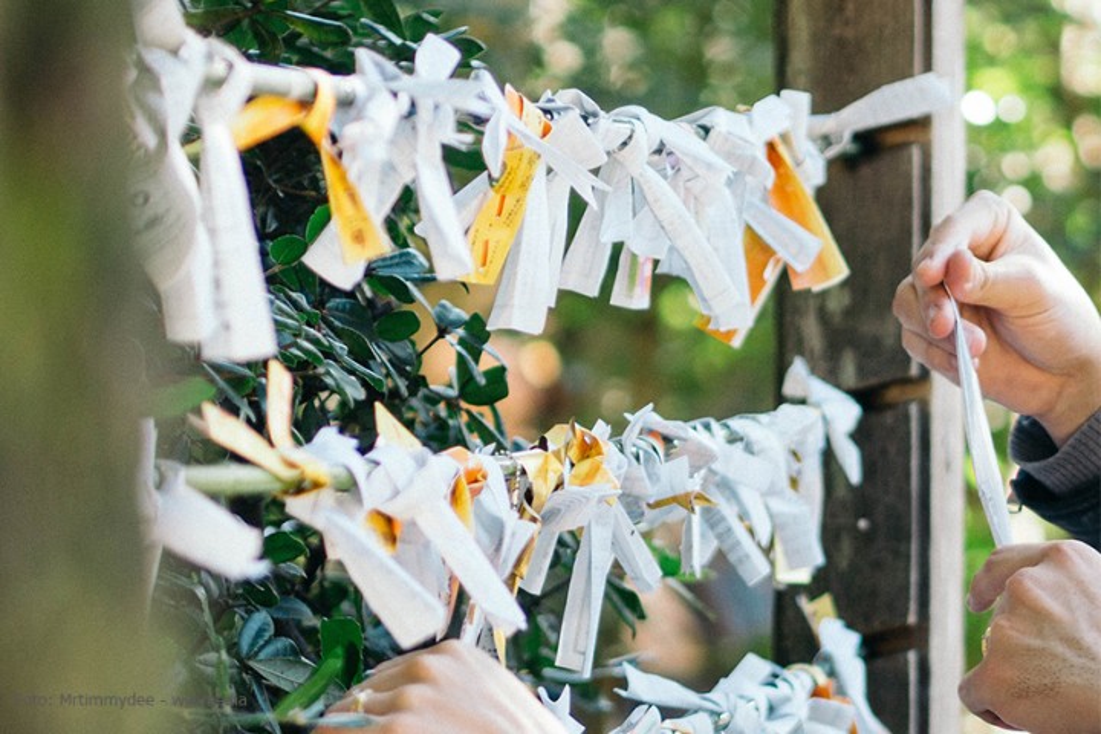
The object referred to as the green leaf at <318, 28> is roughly 0.05 m long.
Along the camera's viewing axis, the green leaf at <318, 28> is 1.27 m out.
